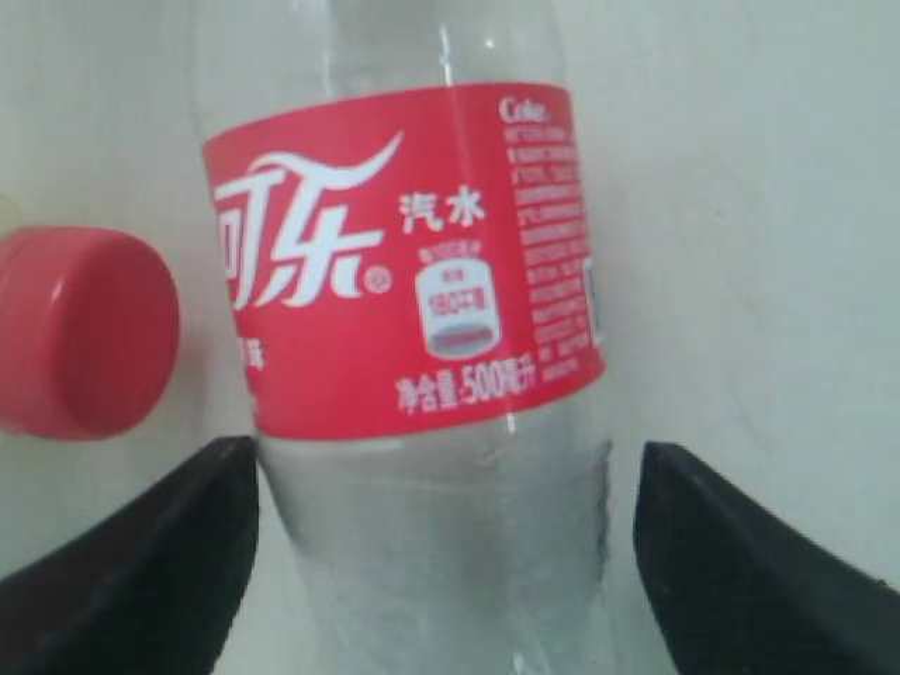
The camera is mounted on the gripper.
Prompt: Say the move that gets the fingers lined up with the bottle located at [409, 269].
Response: Left: 0.6cm, then up: 4.6cm.

Prompt: What depth would a depth sensor at the camera report for the bottle located at [409, 269]?
Response: 8.6cm.

